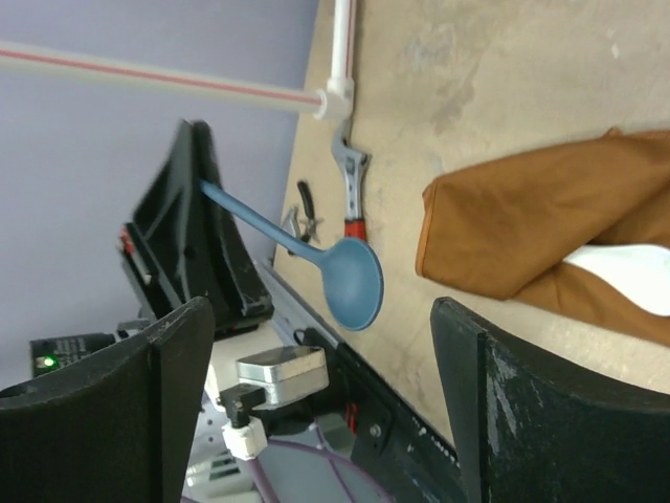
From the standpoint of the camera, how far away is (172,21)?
0.58m

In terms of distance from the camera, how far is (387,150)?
20.61 inches

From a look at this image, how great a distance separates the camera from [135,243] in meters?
0.29

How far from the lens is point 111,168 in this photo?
61.0cm

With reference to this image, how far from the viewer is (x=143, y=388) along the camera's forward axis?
0.299 ft

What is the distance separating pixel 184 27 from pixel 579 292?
0.56 metres

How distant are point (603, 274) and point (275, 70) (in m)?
0.53

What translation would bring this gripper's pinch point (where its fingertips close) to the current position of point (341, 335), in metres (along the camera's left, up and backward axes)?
(-0.013, -0.096, -0.466)

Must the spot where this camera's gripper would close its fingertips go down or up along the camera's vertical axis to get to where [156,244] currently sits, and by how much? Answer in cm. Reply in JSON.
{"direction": "up", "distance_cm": 2.2}

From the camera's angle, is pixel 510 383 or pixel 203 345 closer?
pixel 510 383

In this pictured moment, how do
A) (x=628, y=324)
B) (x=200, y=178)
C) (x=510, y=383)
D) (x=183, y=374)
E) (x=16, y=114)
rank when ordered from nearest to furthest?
(x=510, y=383)
(x=183, y=374)
(x=200, y=178)
(x=628, y=324)
(x=16, y=114)

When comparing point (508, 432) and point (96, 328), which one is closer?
point (508, 432)

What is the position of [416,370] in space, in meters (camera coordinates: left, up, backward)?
(-0.089, -0.131, -0.502)

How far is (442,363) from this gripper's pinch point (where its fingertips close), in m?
0.04

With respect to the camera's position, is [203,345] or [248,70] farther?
[248,70]

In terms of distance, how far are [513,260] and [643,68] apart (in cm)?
15.9

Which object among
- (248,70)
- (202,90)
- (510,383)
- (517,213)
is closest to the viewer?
(510,383)

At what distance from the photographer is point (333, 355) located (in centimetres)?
61.8

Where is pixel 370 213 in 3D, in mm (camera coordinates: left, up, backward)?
(-42, 46, -554)

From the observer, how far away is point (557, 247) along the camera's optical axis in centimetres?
34.3

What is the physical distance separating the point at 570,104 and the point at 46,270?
2.145ft

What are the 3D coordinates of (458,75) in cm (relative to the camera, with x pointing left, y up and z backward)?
(-11.8, 16.8, -43.9)

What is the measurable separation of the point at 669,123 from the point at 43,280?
71.4 cm

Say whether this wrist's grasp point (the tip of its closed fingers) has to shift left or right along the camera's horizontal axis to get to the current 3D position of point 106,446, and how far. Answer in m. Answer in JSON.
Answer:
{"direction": "left", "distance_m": 0.035}

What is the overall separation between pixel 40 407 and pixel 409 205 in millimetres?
462

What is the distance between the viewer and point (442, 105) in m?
0.46

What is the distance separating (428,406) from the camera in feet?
1.60
